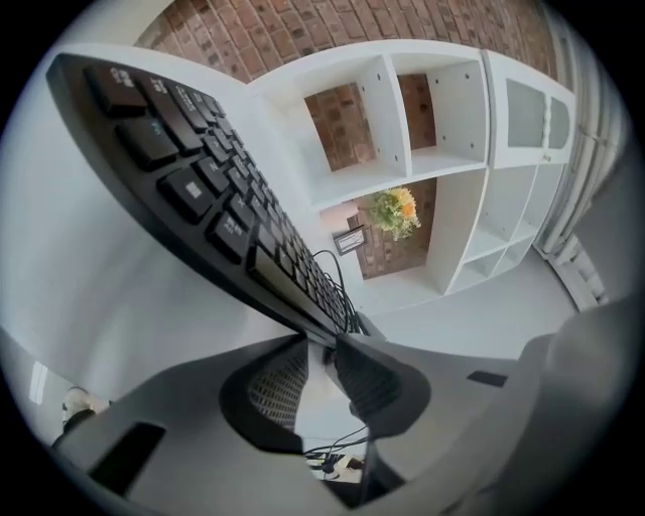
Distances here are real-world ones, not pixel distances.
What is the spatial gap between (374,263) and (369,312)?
0.319 metres

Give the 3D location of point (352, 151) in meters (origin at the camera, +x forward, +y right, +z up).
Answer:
(0.496, 0.117, 0.393)

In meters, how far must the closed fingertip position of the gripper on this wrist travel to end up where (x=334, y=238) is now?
0.566

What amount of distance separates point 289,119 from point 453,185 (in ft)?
1.905

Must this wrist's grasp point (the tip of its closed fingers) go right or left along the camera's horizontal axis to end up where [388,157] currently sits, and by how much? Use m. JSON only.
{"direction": "right", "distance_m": 0.167}

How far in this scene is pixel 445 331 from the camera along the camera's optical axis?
0.602m

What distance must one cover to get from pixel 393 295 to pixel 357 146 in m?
0.763

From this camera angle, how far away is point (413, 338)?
2.151 feet

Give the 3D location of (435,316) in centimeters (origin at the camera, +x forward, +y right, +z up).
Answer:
(66.0, 60.7, -31.8)

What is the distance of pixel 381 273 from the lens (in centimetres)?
103.2

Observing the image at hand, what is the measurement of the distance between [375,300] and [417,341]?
31.5cm

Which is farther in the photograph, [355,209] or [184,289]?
[355,209]

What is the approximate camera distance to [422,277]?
800 millimetres

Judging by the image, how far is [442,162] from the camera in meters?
0.285

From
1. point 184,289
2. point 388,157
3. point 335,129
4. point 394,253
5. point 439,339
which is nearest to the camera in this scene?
point 184,289

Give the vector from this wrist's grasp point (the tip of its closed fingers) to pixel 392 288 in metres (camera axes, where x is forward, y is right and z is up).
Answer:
(0.728, 0.414, -0.135)

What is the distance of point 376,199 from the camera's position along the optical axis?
386 millimetres

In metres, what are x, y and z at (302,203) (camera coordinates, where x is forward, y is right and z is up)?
(0.329, -0.040, 0.121)

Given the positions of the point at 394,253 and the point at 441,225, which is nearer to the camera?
the point at 441,225

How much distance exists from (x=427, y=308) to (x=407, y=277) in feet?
0.712

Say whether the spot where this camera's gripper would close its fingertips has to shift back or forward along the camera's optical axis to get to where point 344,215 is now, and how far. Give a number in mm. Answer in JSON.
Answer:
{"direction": "forward", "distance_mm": 365}

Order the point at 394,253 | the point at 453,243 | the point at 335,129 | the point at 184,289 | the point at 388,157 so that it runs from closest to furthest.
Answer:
the point at 184,289 < the point at 388,157 < the point at 335,129 < the point at 453,243 < the point at 394,253

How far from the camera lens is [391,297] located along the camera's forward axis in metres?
0.804

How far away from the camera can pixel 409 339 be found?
661mm

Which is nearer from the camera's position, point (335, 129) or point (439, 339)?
point (335, 129)

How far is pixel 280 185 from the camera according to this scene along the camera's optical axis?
22.6cm

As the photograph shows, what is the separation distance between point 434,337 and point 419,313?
145 millimetres
